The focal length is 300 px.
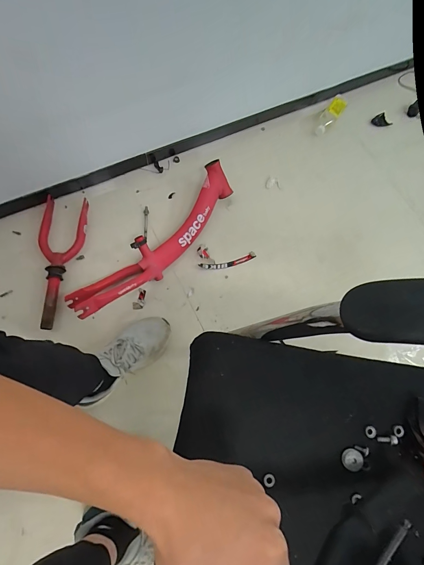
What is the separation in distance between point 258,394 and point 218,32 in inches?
23.71

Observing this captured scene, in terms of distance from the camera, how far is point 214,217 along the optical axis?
2.965 ft

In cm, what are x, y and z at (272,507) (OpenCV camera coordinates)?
(4.3, 16.3, 21.9)

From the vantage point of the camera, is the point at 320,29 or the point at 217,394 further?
the point at 320,29

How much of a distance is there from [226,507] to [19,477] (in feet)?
0.470

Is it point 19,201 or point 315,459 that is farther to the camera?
point 19,201

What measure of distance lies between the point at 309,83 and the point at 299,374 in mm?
945

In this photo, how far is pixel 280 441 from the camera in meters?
0.329

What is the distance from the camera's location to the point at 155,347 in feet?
2.452

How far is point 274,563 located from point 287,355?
19.6 centimetres

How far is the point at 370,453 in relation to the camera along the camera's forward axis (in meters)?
0.333

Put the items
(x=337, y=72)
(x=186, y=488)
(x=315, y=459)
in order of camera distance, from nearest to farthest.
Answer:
(x=186, y=488) < (x=315, y=459) < (x=337, y=72)

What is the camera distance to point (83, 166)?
81.0 centimetres

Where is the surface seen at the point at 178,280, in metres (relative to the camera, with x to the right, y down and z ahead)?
(-0.093, -0.006, 0.838)

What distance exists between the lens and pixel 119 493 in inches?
7.87

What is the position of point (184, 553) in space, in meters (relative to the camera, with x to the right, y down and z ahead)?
(-0.017, 0.173, 0.192)

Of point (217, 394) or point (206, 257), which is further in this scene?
point (206, 257)

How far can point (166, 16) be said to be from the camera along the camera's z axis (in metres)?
0.371

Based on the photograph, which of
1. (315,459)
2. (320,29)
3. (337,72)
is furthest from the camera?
(337,72)

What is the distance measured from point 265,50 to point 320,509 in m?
0.865

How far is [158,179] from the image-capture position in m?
0.941

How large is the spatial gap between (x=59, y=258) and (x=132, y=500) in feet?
2.449

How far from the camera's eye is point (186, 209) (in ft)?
2.960
